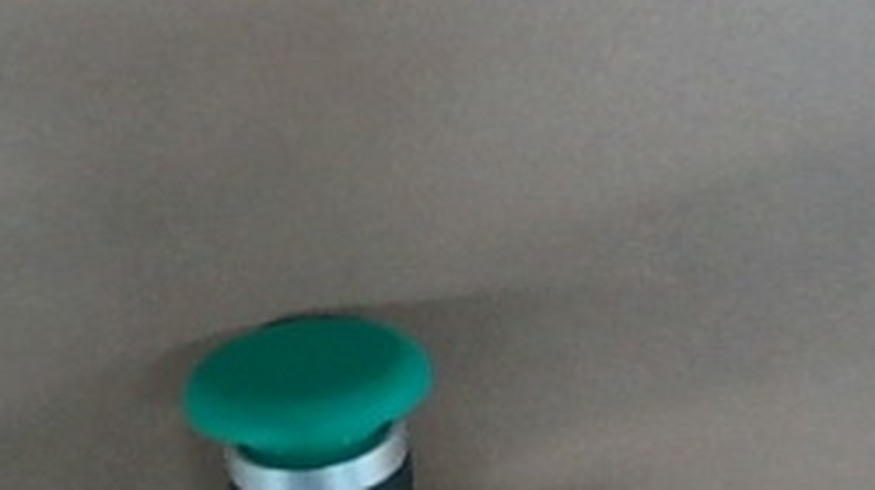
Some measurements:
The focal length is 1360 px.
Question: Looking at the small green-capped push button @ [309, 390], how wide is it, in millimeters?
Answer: 38 millimeters

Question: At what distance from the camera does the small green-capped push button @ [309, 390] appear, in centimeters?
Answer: 21.5 centimeters

